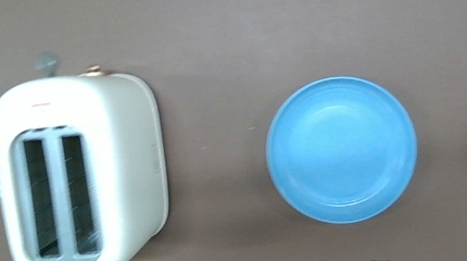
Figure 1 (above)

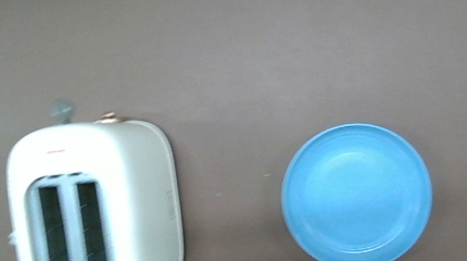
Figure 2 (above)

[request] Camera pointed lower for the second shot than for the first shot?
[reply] no
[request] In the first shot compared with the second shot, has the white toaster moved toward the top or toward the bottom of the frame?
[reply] toward the top
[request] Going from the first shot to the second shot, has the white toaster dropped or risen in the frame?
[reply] dropped
